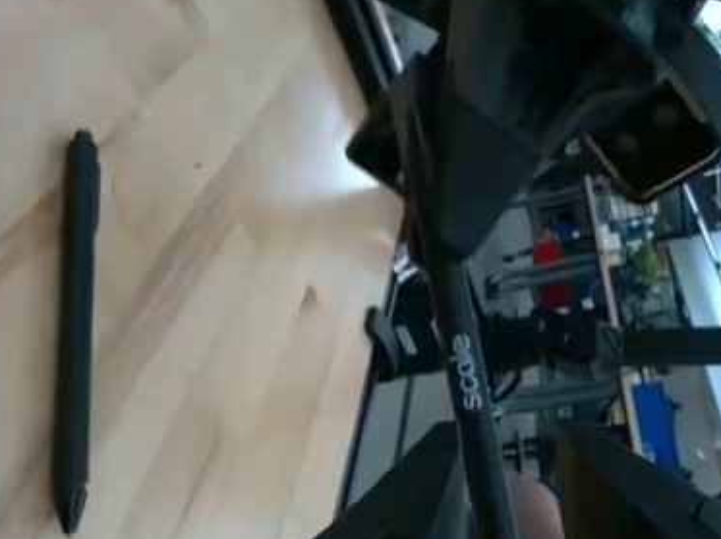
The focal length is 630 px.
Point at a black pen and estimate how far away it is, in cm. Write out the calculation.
Position in the image: (82, 176)
Edge pixels: (67, 536), (83, 130)
Span in the image = sqrt((83 - 67)^2 + (536 - 130)^2) = 406 px
Actual span: about 14.1 cm
Distance = focal length * actual span / span in the image = 630 * 14.1 / 406 = 21.9 cm
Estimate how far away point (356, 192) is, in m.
0.49
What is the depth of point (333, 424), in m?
0.38
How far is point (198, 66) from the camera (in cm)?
31.3
